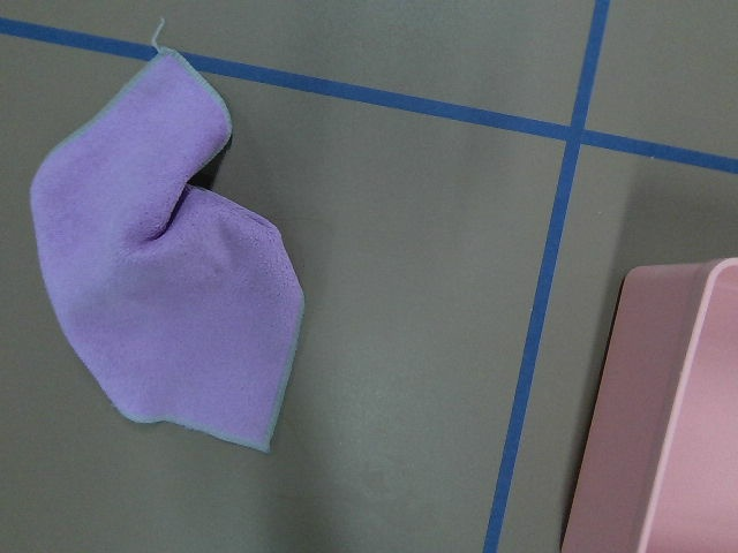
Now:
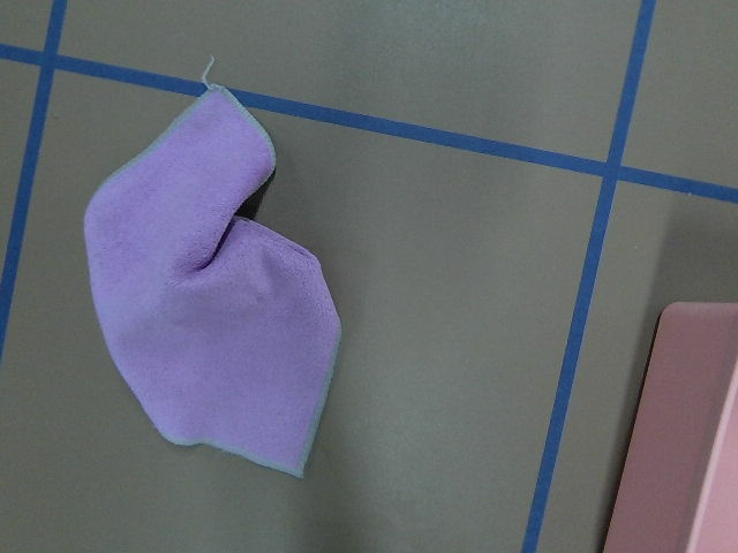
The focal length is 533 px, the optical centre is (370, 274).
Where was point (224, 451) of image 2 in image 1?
[187, 427]
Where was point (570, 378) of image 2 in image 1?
[535, 344]
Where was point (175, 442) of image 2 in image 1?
[136, 420]
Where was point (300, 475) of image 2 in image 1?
[266, 449]
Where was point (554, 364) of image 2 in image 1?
[519, 331]
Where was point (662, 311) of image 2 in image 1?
[625, 277]
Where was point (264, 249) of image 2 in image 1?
[221, 218]
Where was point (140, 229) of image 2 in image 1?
[90, 200]
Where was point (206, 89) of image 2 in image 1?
[157, 53]
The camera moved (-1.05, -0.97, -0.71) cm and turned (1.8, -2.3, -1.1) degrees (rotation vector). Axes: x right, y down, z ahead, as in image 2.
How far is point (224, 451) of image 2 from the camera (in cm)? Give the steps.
In image 1: (187, 427)
Lens distortion: small
With the camera's turn undone = (187, 427) rotated by (-1.8, 2.3, 1.1) degrees = (206, 440)
Disparity in x = 206 − 224 = -18 px
Pixels from centre = 206 − 370 = -164 px
Depth = (focal length × move right − pixels from centre × move ahead) / disparity = (533 × (-1.05) − (-164) × (-0.71)) / (-18) = (-559.65 − 116.44) / (-18) = -676.09 / (-18) = 37.6 cm
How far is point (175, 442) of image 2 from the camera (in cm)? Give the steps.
In image 1: (136, 420)
Lens distortion: small
With the camera's turn undone = (136, 420) rotated by (-1.8, 2.3, 1.1) degrees = (156, 431)
Disparity in x = 156 − 175 = -19 px
Pixels from centre = 156 − 370 = -214 px
Depth = (focal length × move right − pixels from centre × move ahead) / disparity = (533 × (-1.05) − (-214) × (-0.71)) / (-19) = (-559.65 − 151.94) / (-19) = -711.59 / (-19) = 37.5 cm
